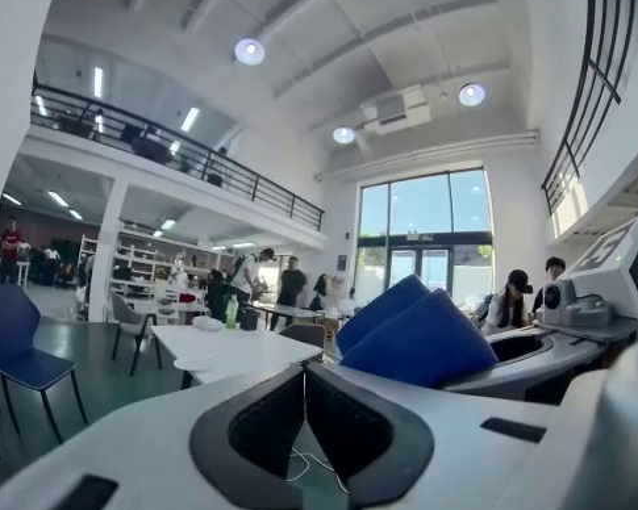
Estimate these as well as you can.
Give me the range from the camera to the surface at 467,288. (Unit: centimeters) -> 403.0 centimeters
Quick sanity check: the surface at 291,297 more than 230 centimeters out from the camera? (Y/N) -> Y
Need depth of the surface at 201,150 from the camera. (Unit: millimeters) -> 3756 millimeters
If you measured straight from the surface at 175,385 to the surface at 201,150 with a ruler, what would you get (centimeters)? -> 450.9 centimeters
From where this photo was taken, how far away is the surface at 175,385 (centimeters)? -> 136.0 centimeters
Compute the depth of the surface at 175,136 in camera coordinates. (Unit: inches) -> 122.7 inches
